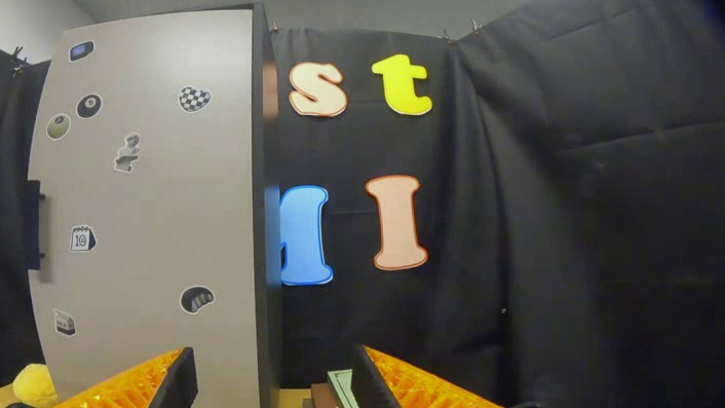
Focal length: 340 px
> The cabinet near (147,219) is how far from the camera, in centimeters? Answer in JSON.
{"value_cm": 31.4}
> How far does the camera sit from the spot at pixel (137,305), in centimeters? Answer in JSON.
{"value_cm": 29.7}
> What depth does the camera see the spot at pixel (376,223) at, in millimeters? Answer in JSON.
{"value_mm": 946}
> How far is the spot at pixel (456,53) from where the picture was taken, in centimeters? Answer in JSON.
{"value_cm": 110.0}
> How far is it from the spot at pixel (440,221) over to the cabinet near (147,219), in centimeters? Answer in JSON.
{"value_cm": 83.3}
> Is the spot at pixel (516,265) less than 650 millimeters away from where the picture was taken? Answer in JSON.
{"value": false}
